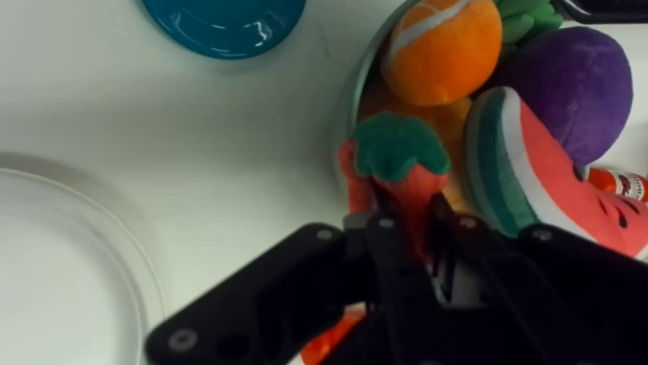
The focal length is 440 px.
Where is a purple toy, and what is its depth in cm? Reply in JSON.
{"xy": [575, 91], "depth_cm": 21.0}
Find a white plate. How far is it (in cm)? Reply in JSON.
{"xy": [45, 274], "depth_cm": 21.6}
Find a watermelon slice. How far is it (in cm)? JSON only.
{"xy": [538, 167], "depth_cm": 18.5}
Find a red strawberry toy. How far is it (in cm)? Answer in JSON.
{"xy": [402, 151], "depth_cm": 15.3}
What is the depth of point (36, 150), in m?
0.216
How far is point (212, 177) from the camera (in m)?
0.252
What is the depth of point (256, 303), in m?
0.094
